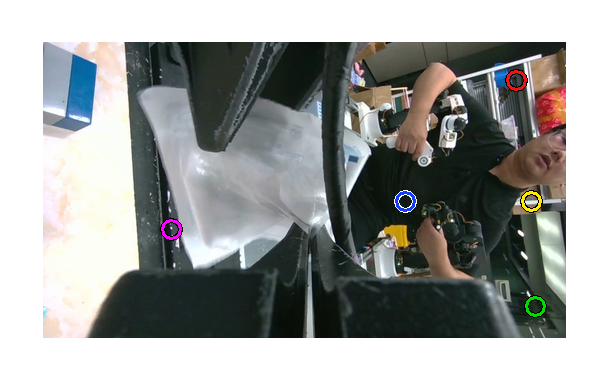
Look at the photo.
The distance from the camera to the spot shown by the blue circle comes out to 1.07 m.
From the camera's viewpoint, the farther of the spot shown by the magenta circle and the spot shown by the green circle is the spot shown by the green circle.
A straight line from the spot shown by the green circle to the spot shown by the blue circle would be 4.15 m long.
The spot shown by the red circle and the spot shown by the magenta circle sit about 4.07 m from each other.
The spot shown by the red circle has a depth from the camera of 3.12 m.
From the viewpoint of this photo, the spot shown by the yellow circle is 3.36 m away.
